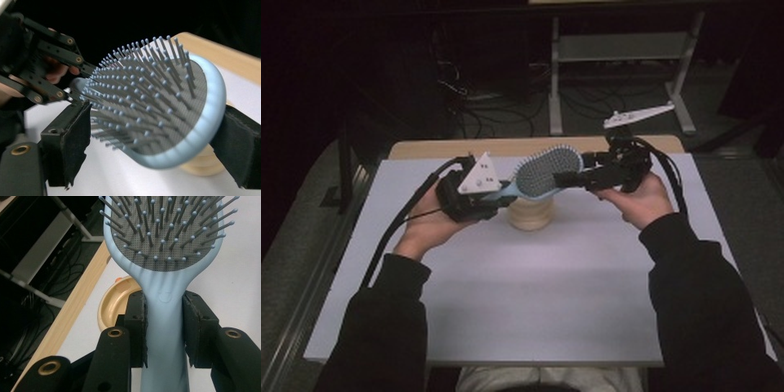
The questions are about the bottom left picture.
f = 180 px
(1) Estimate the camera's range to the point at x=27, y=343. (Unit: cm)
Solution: I'd estimate 156.9 cm.
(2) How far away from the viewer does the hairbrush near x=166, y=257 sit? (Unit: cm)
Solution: Depth: 8.5 cm.
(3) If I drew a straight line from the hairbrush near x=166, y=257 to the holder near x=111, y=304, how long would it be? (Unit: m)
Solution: That's roughly 0.187 m.
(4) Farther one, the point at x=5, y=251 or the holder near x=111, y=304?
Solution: The point at x=5, y=251 is the farther one.
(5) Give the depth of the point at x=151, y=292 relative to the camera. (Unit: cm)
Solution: Depth: 9.0 cm.
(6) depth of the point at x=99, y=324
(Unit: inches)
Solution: Somewhere near 9.1 in.
